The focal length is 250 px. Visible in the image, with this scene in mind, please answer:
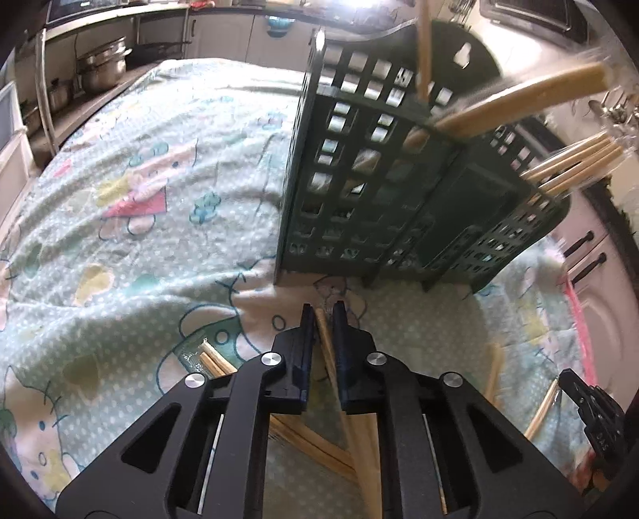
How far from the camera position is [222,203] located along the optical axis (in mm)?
162

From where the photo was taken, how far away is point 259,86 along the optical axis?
0.309 metres

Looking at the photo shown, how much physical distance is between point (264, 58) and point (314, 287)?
1.661 meters

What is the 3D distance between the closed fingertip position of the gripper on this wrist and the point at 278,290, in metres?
0.027

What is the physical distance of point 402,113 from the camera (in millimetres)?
68

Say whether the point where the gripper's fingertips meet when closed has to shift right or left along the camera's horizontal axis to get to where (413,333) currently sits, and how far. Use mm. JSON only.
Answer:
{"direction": "right", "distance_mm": 60}

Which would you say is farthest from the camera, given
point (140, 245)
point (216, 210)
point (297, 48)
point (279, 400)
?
point (297, 48)

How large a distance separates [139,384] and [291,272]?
0.355ft

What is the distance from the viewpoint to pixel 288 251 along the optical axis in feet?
0.420

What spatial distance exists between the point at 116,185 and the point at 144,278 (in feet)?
0.320

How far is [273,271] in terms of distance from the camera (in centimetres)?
14.3

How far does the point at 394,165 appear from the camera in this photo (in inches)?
3.35

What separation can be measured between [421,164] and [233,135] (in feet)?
0.647

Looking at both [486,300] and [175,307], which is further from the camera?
[486,300]

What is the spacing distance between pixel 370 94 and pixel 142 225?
166 millimetres

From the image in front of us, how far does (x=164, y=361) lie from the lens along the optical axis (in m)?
0.096

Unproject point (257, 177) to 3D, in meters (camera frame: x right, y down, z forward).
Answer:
(-0.049, -0.061, 0.185)

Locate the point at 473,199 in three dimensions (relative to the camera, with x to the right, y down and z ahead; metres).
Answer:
(0.074, -0.027, 0.100)

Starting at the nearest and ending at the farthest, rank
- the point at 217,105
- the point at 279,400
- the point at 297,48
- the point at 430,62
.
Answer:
the point at 279,400 → the point at 430,62 → the point at 217,105 → the point at 297,48

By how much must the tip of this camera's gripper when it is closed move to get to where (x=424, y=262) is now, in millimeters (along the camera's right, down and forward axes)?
(70, -29, 21)

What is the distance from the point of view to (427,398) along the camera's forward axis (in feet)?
0.203

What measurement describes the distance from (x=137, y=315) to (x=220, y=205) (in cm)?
9.4

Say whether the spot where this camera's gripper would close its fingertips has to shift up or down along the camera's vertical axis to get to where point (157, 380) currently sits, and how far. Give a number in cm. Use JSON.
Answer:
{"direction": "down", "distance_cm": 2.7}

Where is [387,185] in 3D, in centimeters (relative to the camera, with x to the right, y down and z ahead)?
(2.7, -2.8, 9.4)

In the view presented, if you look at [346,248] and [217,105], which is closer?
[346,248]

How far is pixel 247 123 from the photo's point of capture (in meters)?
0.233

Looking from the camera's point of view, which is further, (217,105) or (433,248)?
(217,105)
